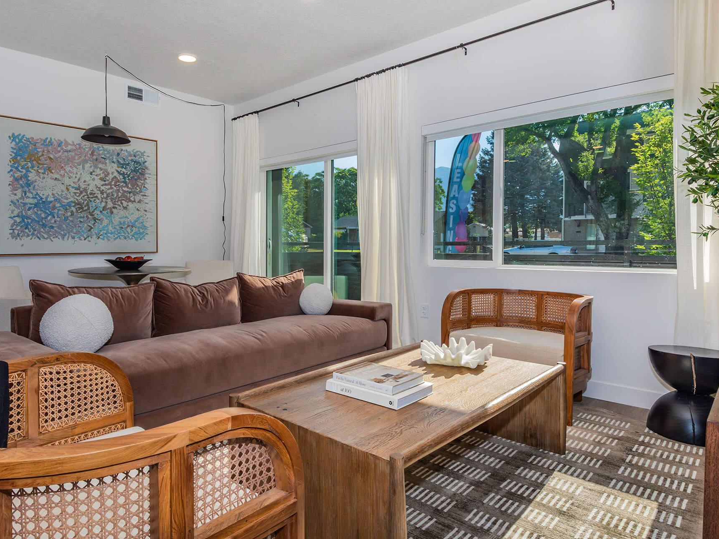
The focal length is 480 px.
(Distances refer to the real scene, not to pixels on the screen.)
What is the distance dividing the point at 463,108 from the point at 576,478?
9.00 feet

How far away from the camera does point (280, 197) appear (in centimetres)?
548

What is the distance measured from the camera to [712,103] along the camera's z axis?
7.70 feet

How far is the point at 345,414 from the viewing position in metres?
1.63

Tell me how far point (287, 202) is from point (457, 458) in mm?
3734

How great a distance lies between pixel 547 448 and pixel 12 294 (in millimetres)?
3956

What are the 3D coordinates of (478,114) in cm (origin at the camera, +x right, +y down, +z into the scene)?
(89, -119, 379)

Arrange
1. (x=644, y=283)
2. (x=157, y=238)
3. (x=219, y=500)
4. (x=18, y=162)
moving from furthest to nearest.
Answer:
(x=157, y=238) > (x=18, y=162) > (x=644, y=283) > (x=219, y=500)

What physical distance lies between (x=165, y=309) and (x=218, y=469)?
2.16m

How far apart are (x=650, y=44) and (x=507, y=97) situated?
88 cm

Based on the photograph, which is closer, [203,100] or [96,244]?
[96,244]

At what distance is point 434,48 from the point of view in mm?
3995

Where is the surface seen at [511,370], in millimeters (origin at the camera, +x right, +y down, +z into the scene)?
(678, 457, 2256)

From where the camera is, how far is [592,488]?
6.81 feet

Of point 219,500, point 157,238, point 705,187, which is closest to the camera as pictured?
point 219,500

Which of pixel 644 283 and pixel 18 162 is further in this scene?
pixel 18 162

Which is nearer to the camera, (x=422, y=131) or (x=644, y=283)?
(x=644, y=283)

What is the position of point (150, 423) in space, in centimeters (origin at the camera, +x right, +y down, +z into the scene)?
(-96, 71, 212)

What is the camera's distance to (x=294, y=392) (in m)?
1.88

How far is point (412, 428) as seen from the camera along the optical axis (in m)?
1.52

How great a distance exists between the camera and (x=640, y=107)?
3228 millimetres

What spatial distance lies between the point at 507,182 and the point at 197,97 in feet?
11.7

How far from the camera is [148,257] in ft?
16.0
